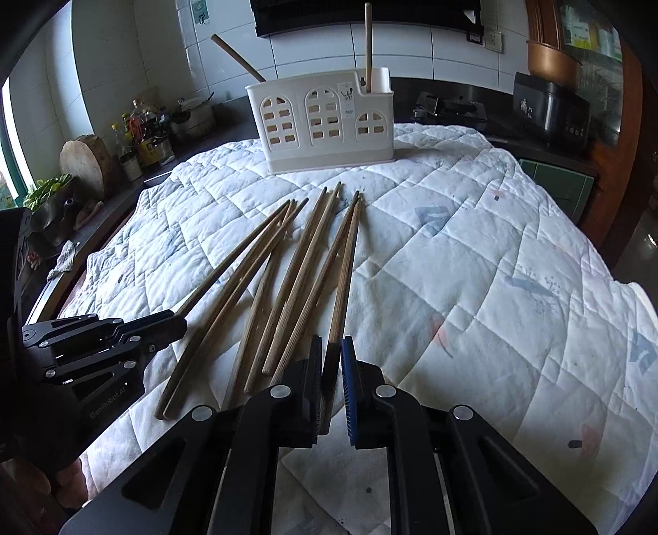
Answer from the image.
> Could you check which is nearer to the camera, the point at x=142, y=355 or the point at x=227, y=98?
The point at x=142, y=355
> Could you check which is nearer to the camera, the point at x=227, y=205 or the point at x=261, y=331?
The point at x=261, y=331
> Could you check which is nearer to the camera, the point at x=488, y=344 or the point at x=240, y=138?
The point at x=488, y=344
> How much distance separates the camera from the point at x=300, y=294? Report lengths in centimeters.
18.4cm
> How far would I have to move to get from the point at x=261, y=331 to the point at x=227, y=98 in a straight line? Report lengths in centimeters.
117.1cm
